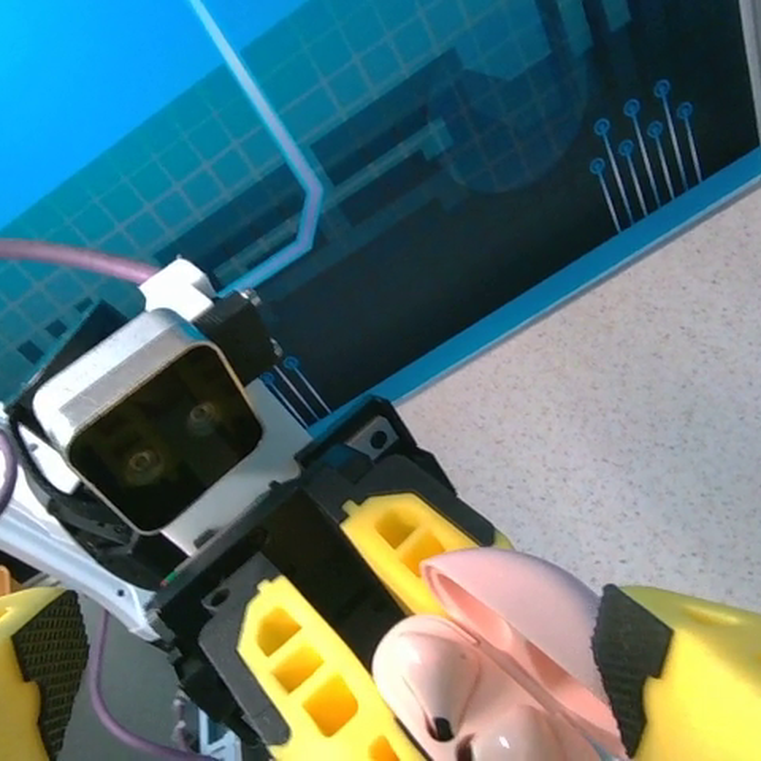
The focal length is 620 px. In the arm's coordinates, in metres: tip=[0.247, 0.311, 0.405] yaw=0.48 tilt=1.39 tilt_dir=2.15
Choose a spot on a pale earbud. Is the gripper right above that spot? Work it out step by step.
Pale earbud: pixel (441, 669)
Where the gripper would land: (427, 704)
Gap right in the image: about 0.005 m
Gap up in the image: about 0.004 m
Image right, in the arm's axes = (cos(yaw), sin(yaw)) = (cos(0.48), sin(0.48)) = (0.887, 0.462)
Image up, in the arm's axes = (-sin(yaw), cos(yaw)) = (-0.462, 0.887)
Move = gap right * image right + gap up * image up = 0.005 * (0.887, 0.462) + 0.004 * (-0.462, 0.887) = (0.003, 0.006) m
Goal = tip + move = (0.247, 0.311) + (0.003, 0.006) = (0.250, 0.317) m
Distance to move = sqrt(0.003^2 + 0.006^2) = 0.007 m
Lined up (within 0.02 m)? 0.007 < 0.02, so yes
